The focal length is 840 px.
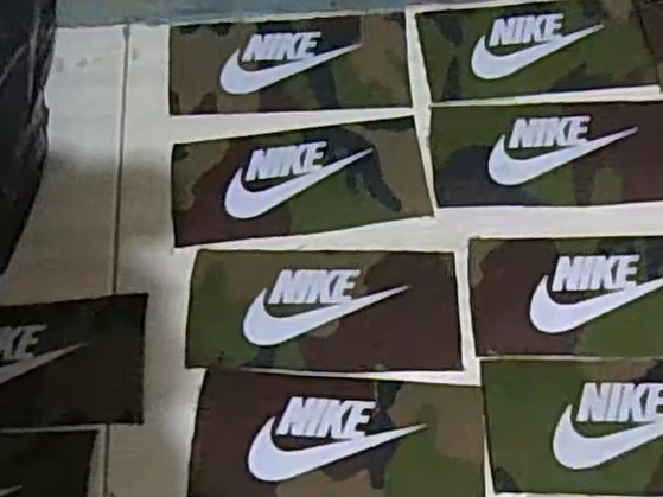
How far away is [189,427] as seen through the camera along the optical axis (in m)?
0.53

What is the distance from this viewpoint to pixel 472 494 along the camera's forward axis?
0.51 meters

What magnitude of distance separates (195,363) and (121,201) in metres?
0.13

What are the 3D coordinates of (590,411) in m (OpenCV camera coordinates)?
(0.156, 0.097, 0.525)

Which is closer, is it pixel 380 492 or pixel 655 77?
pixel 380 492

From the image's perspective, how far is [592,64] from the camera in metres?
0.61

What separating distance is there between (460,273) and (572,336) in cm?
7.9

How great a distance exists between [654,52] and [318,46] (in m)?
0.25

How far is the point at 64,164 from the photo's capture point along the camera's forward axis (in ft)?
1.92

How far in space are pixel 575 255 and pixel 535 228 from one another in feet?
0.10

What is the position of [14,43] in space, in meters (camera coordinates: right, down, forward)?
(-0.170, -0.110, 0.434)

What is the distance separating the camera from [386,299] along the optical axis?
55.2 cm

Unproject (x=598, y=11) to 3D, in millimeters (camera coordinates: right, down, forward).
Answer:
(200, -179, 627)

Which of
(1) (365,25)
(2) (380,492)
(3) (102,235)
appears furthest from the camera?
(1) (365,25)

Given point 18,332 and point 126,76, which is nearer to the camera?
point 18,332

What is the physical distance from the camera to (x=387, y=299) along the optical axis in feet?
1.81

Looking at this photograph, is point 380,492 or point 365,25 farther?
point 365,25

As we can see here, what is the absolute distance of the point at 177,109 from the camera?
0.61m

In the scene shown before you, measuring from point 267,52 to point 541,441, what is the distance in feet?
1.08

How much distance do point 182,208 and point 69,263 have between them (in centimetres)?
8.4

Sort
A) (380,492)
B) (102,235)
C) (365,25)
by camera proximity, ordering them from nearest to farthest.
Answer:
(380,492) < (102,235) < (365,25)

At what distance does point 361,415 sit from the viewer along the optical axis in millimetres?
528

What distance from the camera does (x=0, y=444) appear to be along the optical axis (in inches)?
20.68
